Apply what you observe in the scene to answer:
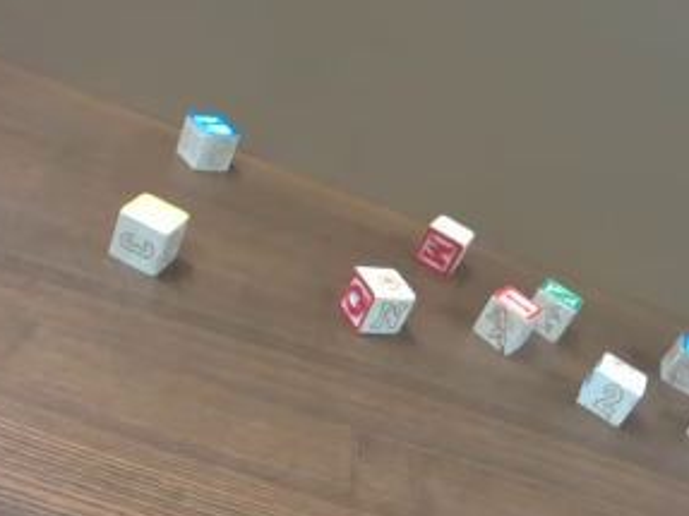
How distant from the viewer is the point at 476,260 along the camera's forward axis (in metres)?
0.625

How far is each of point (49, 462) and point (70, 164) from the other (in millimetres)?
251

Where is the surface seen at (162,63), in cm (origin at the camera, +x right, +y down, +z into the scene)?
(-13.9, -14.8, 59.6)

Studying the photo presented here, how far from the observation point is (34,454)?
304 millimetres

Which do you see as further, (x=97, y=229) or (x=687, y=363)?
(x=687, y=363)

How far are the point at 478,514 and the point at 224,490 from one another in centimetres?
12.7

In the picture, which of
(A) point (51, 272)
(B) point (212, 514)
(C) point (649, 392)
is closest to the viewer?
(B) point (212, 514)

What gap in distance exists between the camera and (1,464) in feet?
0.966

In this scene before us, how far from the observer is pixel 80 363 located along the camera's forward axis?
0.356 metres

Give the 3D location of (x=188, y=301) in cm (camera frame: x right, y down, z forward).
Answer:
(-8.5, 2.4, 42.8)

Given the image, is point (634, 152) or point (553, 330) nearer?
point (553, 330)

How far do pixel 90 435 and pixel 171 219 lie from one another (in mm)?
147

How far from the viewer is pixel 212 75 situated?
1.967 ft

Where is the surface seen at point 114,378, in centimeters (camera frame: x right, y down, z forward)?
(-10.5, 5.5, 35.7)

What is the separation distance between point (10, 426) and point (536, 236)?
18.08 inches

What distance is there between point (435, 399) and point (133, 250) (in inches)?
7.41

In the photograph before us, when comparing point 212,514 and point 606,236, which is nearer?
point 212,514

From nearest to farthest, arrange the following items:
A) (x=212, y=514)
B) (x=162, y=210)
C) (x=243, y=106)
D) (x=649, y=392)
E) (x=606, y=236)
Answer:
(x=212, y=514) → (x=162, y=210) → (x=649, y=392) → (x=243, y=106) → (x=606, y=236)

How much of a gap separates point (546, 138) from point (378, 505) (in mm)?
361

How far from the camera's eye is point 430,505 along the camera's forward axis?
368mm

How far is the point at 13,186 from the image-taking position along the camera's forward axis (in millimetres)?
456

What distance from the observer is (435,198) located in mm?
641

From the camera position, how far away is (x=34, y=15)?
582 millimetres
